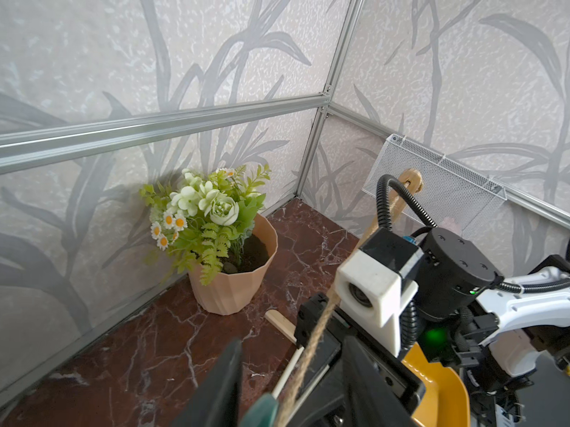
nearer the camera? pixel [395, 116] or pixel [51, 169]

pixel [51, 169]

nearer the camera? pixel [276, 55] or pixel [110, 58]

pixel [110, 58]

I'd like the distance from the camera to pixel [20, 315]. In mm, please. Roughly is fine.

386 millimeters

What depth would a depth sensor at the camera report for pixel [40, 387]? In mm, please. Roughly is fine.

421 millimeters

Could you work out the distance between pixel [110, 58] and pixel [395, 116]? In mm, please. Roughly is fine.

760 millimeters

Any idea how far pixel [210, 189] is from pixel [276, 55]? In mm, please. Roughly is fine.

378 millimeters

